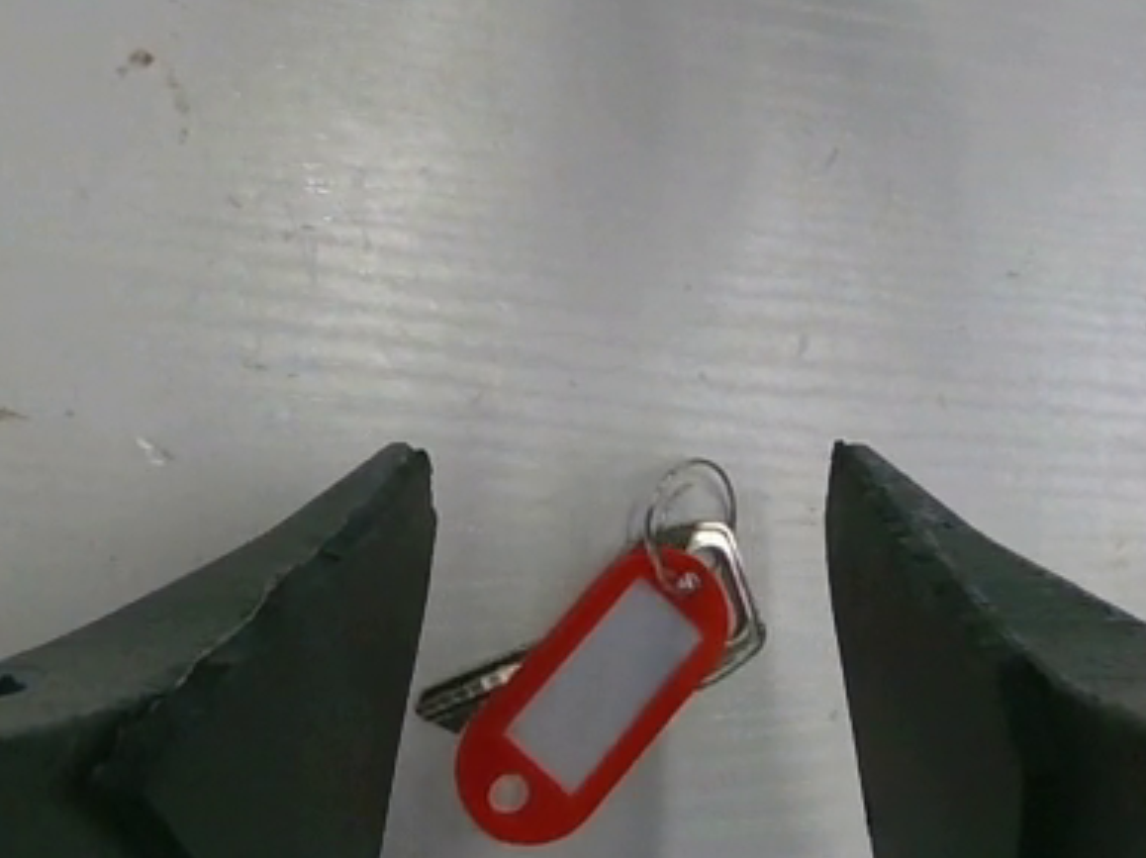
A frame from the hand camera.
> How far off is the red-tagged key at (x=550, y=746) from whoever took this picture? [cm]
Its depth is about 16.9 cm.
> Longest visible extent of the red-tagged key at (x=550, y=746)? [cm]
It measures roughly 4.8 cm.
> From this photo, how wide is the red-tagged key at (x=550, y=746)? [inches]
Probably around 0.9 in.
